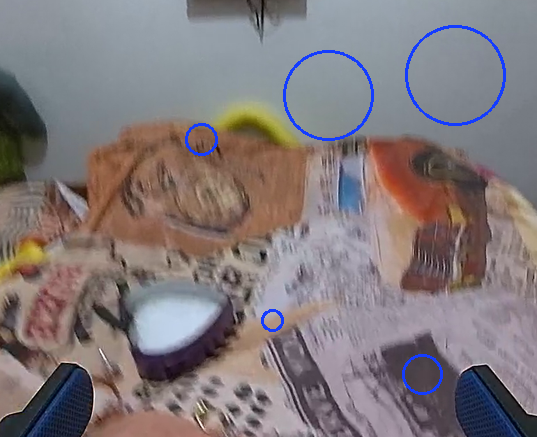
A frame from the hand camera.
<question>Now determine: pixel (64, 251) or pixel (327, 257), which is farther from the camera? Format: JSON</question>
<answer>{"estimate": "pixel (64, 251)"}</answer>
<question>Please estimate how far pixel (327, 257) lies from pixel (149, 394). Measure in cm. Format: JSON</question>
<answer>{"estimate_cm": 25.8}</answer>
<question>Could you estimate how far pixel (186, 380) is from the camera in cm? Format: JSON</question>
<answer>{"estimate_cm": 28.9}</answer>
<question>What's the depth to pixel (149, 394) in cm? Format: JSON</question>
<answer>{"estimate_cm": 32.3}</answer>
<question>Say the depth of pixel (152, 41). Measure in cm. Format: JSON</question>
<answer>{"estimate_cm": 145.6}</answer>
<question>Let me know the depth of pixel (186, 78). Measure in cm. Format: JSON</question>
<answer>{"estimate_cm": 150.1}</answer>
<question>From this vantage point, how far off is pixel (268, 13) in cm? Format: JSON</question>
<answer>{"estimate_cm": 136.4}</answer>
